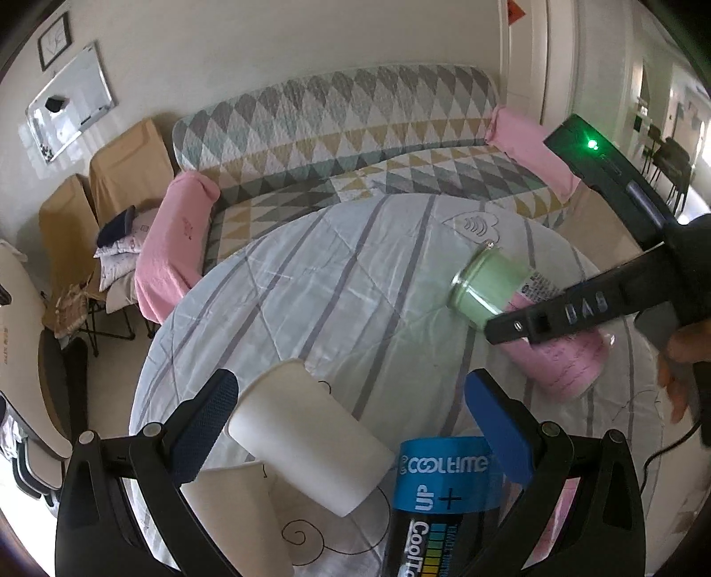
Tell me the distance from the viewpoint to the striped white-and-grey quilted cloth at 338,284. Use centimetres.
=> The striped white-and-grey quilted cloth at 338,284 sits about 25.8 centimetres away.
